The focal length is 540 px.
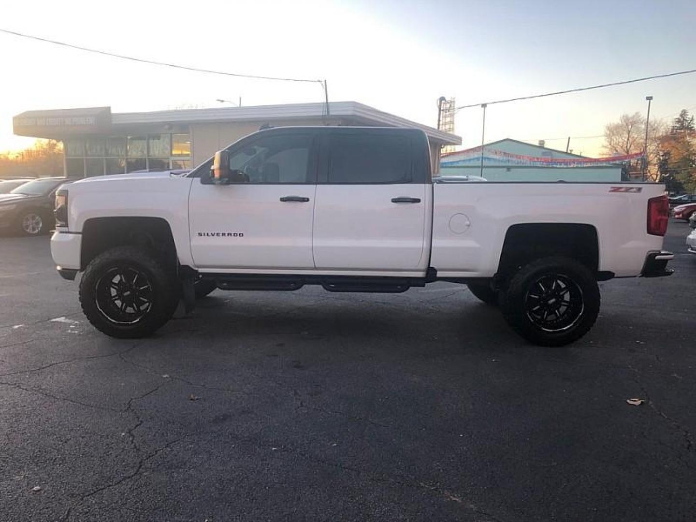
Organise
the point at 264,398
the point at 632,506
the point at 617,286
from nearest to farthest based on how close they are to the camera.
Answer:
the point at 632,506
the point at 264,398
the point at 617,286

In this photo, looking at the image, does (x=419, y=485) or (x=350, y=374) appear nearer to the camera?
(x=419, y=485)

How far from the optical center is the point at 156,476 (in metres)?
2.92

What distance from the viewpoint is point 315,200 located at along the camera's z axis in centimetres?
524

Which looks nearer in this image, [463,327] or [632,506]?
[632,506]

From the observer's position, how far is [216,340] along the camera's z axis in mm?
5422

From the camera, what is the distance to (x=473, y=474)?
117 inches

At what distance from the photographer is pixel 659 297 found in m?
7.88

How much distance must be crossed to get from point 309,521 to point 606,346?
4.00m

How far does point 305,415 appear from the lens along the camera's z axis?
372cm

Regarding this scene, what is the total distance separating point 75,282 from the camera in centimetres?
851

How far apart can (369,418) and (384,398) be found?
14.5 inches

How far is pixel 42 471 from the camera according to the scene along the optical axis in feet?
9.68

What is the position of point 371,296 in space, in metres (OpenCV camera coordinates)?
(0.34, 0.50, 7.61)

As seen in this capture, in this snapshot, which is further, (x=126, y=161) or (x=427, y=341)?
(x=126, y=161)

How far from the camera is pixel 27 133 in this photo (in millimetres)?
23266

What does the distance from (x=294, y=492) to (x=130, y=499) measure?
2.70 feet

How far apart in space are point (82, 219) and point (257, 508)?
12.7ft

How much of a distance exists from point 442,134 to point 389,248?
71.3ft

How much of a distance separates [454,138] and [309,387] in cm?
2583

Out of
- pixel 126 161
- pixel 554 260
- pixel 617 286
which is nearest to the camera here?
pixel 554 260

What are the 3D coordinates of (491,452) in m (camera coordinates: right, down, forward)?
(0.87, 1.15, 3.24)

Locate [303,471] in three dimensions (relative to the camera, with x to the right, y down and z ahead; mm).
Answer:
(-250, 1178, 2992)
